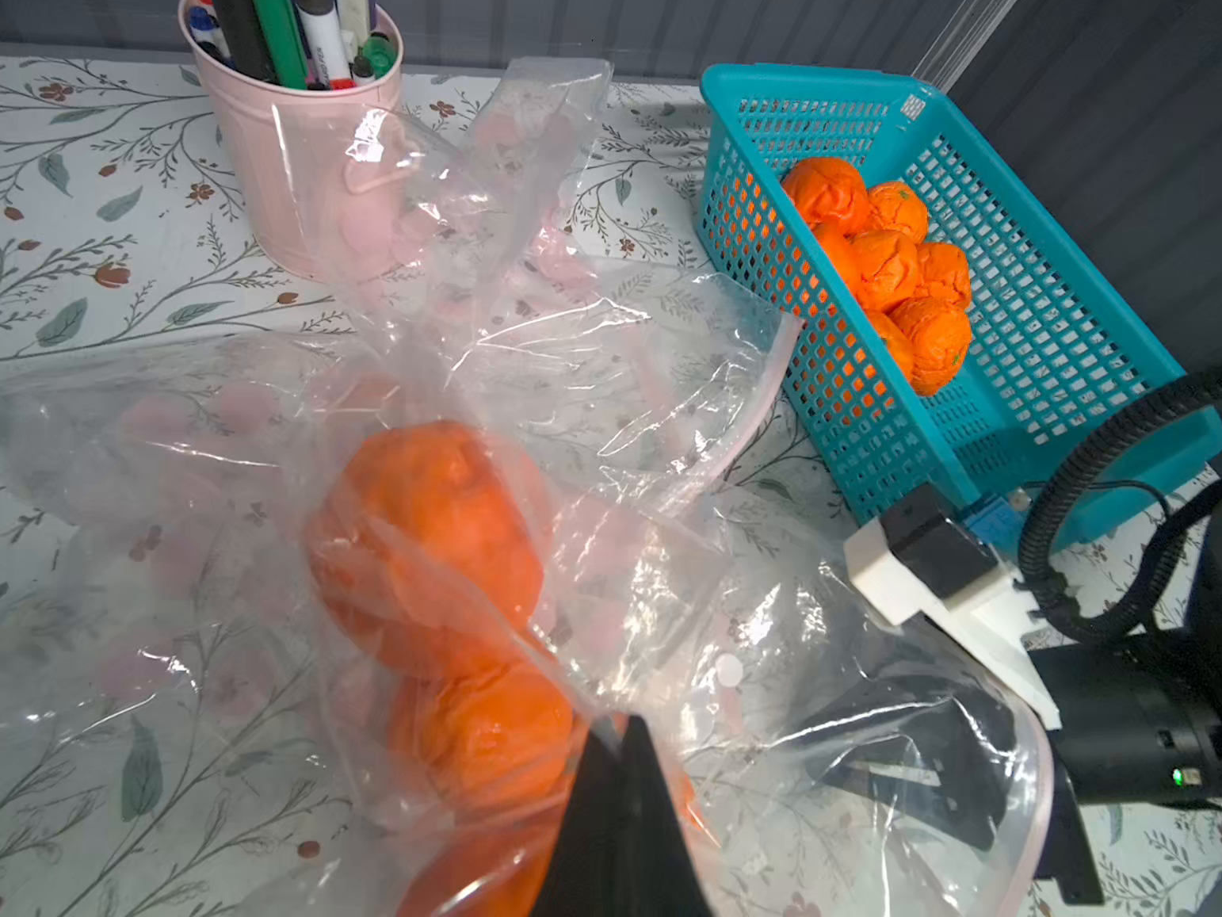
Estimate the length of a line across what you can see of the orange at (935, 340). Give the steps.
True span ≈ 6.0 cm
Edges: (923, 298), (948, 381)
Span in the image = sqrt((948 - 923)^2 + (381 - 298)^2) = 87 px
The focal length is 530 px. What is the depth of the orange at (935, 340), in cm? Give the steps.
Depth = focal length * true span / span in the image = 530 * 6.0 / 87 = 36.6 cm
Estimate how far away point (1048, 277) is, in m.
0.418
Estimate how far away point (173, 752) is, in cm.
21.5
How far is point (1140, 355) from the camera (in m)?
0.381
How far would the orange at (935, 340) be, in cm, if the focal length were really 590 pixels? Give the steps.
Depth = focal length * true span / span in the image = 590 * 6.0 / 87 = 40.7 cm
